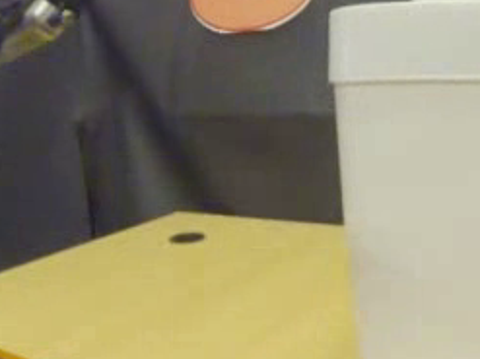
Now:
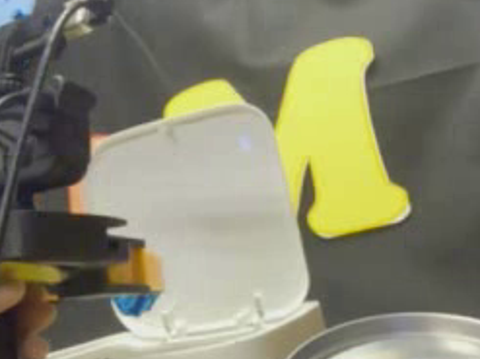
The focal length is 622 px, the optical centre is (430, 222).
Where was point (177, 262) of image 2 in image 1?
out of view
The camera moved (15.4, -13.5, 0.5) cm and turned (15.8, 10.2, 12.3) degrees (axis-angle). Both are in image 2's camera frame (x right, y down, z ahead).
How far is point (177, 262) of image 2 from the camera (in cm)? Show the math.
Same point in image 1: out of view, so can't triangulate
Depth ≈ 50.3 cm
